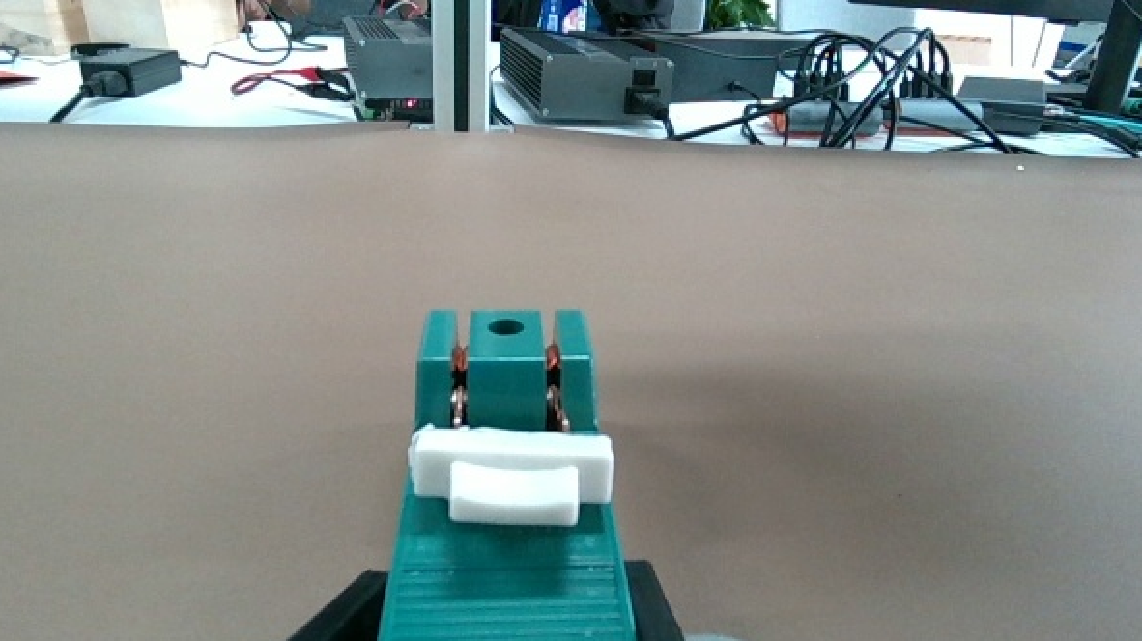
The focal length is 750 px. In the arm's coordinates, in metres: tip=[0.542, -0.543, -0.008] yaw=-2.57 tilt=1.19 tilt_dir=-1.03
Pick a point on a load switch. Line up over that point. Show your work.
Load switch: pixel (501, 589)
Where the gripper would land: (505, 600)
Gap right in the picture ≈ 0.000 m
Gap up in the picture ≈ -0.025 m
Picture right, in the arm's axes = (cos(yaw), sin(yaw)) = (cos(-2.57), sin(-2.57)) = (-0.841, -0.541)
Picture up, in the arm's axes = (-sin(yaw), cos(yaw)) = (0.541, -0.841)
Move = gap right × picture right + gap up × picture up = 0.000 × (-0.841, -0.541) + (-0.025) × (0.541, -0.841) = (-0.014, 0.021) m
New position = tip + move = (0.542, -0.543) + (-0.014, 0.021) = (0.528, -0.522) m
Length of the move = √((-0.014)² + 0.021²) = 0.025 m
Lined up to begin with (within 0.02 m)? 0.025 ≥ 0.02, so no
